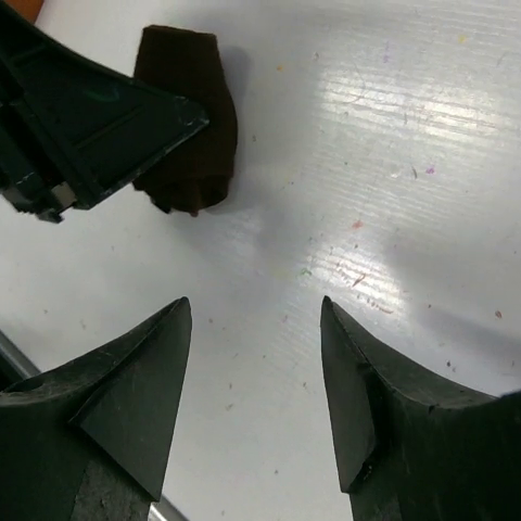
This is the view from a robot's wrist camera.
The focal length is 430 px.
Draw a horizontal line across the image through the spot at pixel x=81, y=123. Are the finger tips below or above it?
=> below
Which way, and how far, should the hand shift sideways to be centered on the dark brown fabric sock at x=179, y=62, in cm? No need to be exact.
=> left by 4
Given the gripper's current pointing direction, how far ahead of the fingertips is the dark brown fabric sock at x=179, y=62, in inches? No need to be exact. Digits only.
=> 5
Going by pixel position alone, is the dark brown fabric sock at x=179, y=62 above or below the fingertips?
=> above
